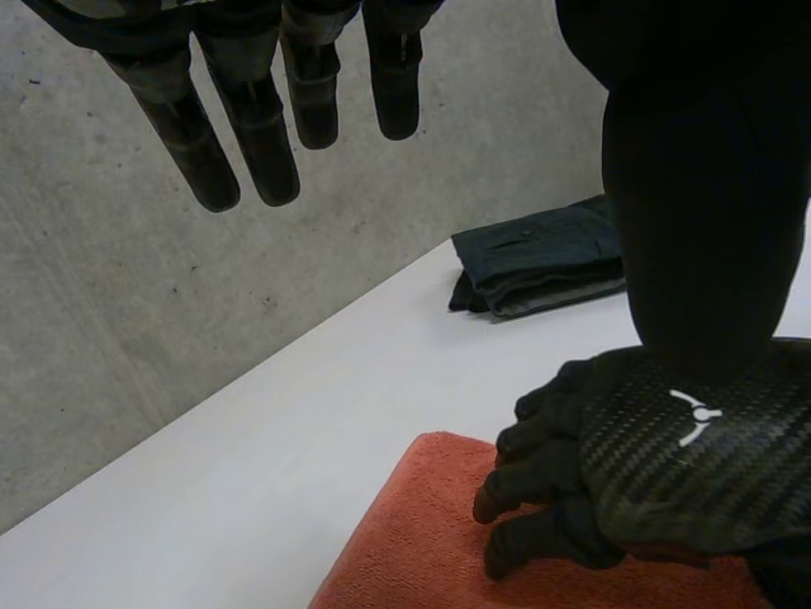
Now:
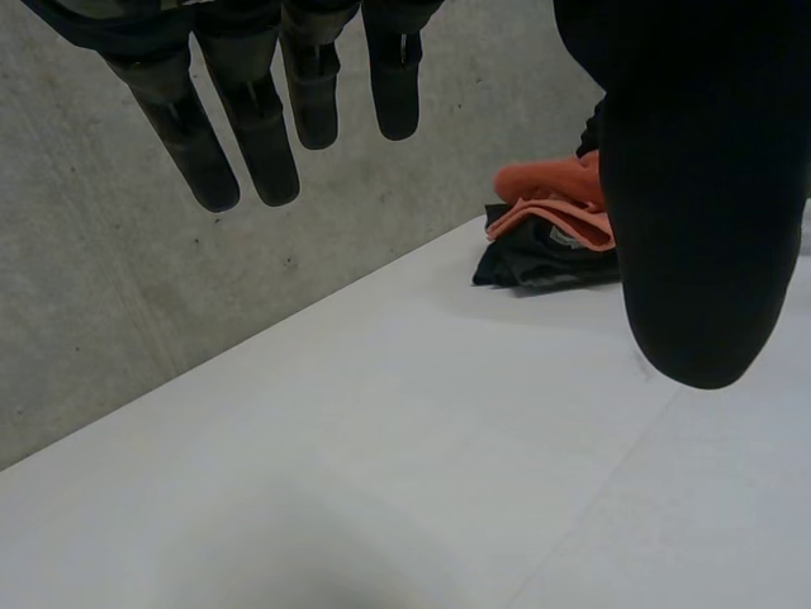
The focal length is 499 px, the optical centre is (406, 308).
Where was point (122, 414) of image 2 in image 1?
[111, 470]
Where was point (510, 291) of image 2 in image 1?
[484, 316]
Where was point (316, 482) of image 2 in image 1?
[307, 532]
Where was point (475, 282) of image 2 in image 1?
[451, 308]
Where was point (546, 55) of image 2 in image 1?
[506, 74]
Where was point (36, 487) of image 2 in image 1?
[27, 557]
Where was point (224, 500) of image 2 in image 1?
[218, 557]
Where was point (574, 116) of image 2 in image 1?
[538, 130]
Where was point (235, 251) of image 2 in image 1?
[213, 296]
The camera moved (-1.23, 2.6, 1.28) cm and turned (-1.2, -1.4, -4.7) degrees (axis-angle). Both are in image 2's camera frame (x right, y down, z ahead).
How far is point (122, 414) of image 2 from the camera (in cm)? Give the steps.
Match in image 1: (111, 470)
Lens distortion: small
Corrected for the turn = (111, 470) rotated by (1.2, 1.4, 4.7) degrees = (117, 433)
Parallax in y = 433 - 414 = 19 px
Pixels from centre = 433 - 308 = 125 px
Depth = (focal length * move down - pixels from centre * move ahead) / parallax = (499 * 2.6 - 125 * 1.28) / 19 = (1297.4 - 160) / 19 = 1137.4 / 19 = 59.9 cm
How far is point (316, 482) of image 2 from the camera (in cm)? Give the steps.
Match in image 1: (307, 532)
Lens distortion: small
Corrected for the turn = (307, 532) rotated by (1.2, 1.4, 4.7) degrees = (303, 510)
Parallax in y = 510 - 482 = 28 px
Pixels from centre = 510 - 308 = 202 px
Depth = (focal length * move down - pixels from centre * move ahead) / parallax = (499 * 2.6 - 202 * 1.28) / 28 = (1297.4 - 258.56) / 28 = 1038.84 / 28 = 37.1 cm
